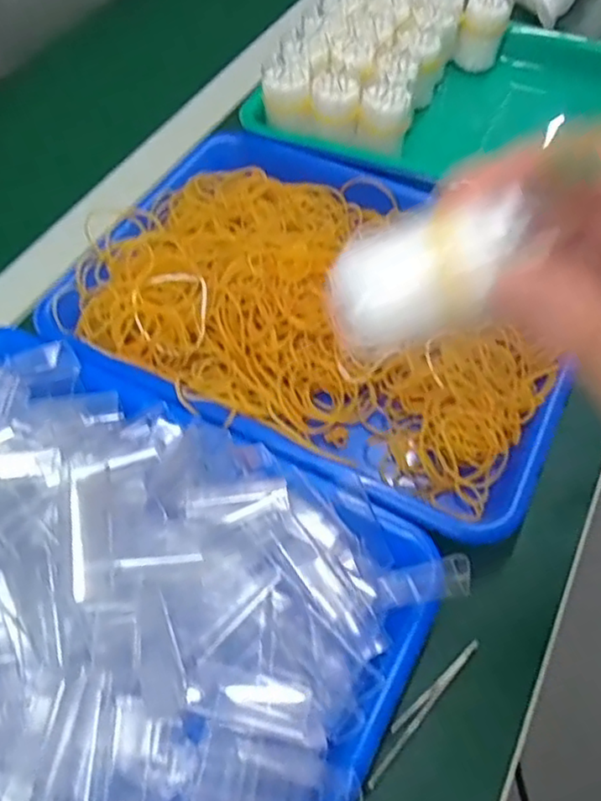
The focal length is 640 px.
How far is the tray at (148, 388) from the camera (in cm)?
44.1
